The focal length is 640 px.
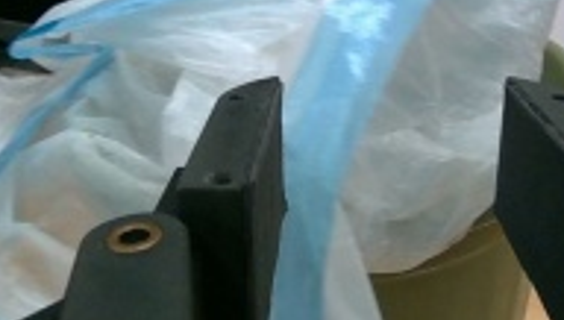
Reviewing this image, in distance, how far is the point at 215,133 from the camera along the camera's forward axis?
0.281 feet

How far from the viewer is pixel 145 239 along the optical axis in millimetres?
71

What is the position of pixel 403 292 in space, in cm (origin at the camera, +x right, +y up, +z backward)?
(4.2, -4.4, -21.8)

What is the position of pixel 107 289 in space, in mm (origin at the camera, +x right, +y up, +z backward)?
(-16, -12, -63)

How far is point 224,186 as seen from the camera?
7.3cm

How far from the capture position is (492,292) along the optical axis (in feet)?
0.749

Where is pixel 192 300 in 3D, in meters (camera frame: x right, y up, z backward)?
(-0.008, -0.013, -0.062)

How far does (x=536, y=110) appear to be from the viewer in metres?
0.088

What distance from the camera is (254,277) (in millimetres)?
77

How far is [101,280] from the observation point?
0.209ft

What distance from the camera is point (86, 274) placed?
0.212 ft

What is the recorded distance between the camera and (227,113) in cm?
9.3
